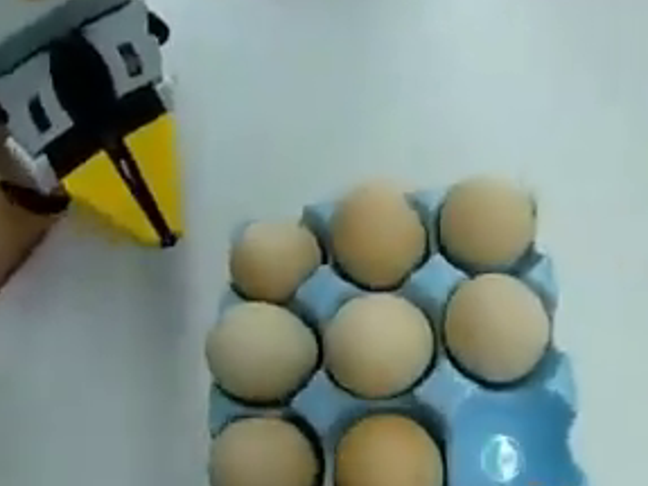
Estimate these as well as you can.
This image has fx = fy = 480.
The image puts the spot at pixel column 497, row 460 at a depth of 0.155 m.
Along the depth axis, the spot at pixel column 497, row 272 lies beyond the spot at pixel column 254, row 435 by 0.030 m.
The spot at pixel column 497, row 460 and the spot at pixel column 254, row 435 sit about 0.092 m from each other.
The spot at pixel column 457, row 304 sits 0.173 m from the camera.
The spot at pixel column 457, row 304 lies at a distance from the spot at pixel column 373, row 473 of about 0.070 m.
